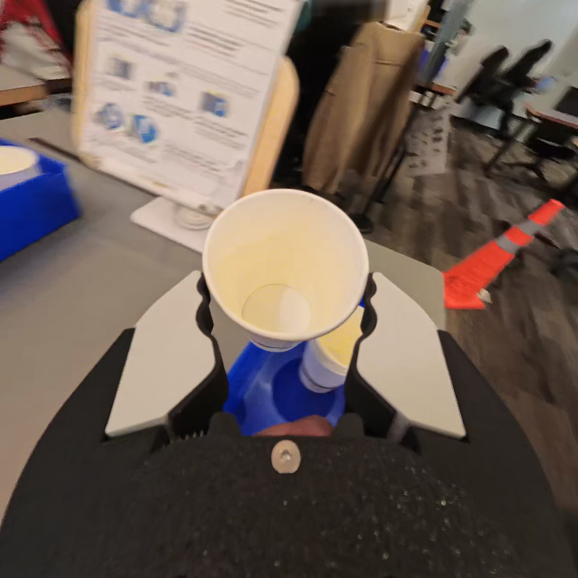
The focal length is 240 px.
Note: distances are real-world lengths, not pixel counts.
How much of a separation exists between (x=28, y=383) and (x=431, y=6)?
12.976 ft

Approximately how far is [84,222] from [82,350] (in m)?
0.29

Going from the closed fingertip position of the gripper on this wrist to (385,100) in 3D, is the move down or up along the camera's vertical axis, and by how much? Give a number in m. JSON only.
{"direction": "up", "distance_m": 1.044}

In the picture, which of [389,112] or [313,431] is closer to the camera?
[313,431]

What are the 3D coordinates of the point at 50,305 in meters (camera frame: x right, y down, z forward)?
(-0.363, 0.025, 0.369)

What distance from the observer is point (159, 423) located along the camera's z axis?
0.06m

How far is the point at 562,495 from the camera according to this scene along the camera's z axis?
1.01m

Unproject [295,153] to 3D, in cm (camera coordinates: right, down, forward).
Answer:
(5.1, -106.8, 191.4)

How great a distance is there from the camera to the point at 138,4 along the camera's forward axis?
0.33 metres

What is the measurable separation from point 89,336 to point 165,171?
27.5cm

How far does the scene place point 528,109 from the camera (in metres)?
2.84

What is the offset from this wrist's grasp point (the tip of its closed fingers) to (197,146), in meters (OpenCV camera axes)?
(-0.137, -0.206, 0.222)

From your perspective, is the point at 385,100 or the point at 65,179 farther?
the point at 385,100

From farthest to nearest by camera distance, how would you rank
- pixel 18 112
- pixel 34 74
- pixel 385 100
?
pixel 385 100 > pixel 34 74 > pixel 18 112

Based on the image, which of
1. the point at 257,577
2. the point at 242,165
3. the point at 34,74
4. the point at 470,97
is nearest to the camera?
the point at 257,577

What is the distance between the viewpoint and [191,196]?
0.38 metres

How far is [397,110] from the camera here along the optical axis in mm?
1413

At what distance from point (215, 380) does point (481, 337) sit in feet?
6.10

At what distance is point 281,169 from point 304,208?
2126mm

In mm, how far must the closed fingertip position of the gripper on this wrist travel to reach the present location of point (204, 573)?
120

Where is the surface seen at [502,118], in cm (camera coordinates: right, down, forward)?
(375.0, -299.5, 425.8)

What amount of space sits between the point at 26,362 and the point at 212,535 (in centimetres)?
43.5

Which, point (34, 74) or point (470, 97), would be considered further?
point (470, 97)

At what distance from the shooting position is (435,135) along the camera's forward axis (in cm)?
179.3

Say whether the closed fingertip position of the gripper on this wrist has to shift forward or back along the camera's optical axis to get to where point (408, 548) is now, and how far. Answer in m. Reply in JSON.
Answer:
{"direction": "back", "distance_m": 0.105}

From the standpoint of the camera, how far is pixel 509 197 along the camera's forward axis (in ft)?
9.73

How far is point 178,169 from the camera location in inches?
14.97
